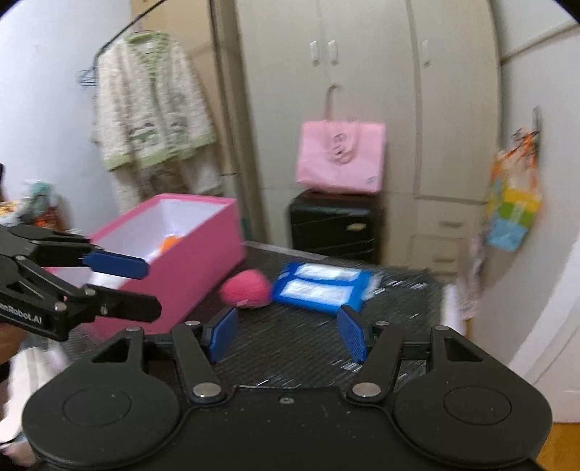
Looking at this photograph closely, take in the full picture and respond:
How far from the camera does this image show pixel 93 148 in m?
1.242

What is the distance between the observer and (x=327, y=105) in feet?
3.065

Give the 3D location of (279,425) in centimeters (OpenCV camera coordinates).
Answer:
(-0.1, 3.4, 4.5)

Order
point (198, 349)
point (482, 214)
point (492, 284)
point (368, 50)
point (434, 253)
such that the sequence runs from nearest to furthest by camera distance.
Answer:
1. point (198, 349)
2. point (368, 50)
3. point (492, 284)
4. point (482, 214)
5. point (434, 253)

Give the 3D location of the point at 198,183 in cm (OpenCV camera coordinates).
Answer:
(-46.0, -36.3, 135.3)

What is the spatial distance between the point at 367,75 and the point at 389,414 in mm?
1074

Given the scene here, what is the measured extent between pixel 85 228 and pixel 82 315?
166.3 cm

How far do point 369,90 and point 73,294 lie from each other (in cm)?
106.1

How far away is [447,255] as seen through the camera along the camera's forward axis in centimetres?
108.9

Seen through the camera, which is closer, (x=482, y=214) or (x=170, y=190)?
(x=482, y=214)

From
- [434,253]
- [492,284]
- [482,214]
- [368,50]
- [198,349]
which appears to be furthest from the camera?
[434,253]

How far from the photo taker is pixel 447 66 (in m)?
0.678

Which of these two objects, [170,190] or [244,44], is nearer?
[244,44]

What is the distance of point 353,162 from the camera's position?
2.957 ft

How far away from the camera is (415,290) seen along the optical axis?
1.142 ft

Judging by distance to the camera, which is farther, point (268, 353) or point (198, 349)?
point (268, 353)

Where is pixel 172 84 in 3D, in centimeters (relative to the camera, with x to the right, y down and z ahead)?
(-52.0, -77.2, 99.3)

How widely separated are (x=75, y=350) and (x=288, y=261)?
0.386 meters

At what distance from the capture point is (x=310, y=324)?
330 millimetres

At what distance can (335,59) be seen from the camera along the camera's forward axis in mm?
821

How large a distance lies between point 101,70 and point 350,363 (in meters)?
1.291

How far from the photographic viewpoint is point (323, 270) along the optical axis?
39.0cm

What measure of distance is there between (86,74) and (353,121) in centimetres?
139.8
